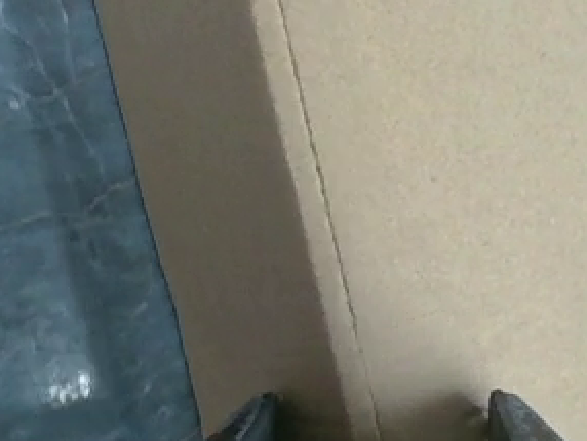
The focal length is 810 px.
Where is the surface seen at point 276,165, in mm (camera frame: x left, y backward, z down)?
(2, -134, -9)

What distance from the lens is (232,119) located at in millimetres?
142

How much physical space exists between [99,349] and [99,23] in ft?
0.229

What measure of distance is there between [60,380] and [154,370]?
0.066ft

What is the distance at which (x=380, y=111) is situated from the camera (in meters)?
0.142

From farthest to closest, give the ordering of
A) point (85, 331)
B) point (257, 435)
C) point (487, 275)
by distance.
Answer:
point (85, 331)
point (487, 275)
point (257, 435)

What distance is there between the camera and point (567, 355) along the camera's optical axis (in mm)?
159

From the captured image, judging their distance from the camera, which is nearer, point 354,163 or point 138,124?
point 354,163

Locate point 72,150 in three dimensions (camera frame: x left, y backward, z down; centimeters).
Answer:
(4.5, -17.6, -1.4)

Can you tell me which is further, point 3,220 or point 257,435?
point 3,220

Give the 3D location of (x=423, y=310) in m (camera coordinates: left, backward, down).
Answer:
(-0.023, -0.139, 0.016)

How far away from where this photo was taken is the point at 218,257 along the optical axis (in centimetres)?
15.4

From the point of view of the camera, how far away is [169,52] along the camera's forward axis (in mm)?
157

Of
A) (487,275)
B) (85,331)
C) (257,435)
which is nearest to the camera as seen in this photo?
(257,435)

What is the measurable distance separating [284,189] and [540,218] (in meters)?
0.059

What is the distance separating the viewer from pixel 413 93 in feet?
0.481

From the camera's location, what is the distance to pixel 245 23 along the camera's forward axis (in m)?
0.135

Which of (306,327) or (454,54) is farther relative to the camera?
(454,54)

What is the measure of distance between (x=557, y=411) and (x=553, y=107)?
6.4 cm

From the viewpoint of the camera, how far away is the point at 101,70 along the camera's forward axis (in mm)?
183

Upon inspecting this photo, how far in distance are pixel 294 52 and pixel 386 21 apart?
0.071ft

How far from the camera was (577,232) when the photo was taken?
0.166 m
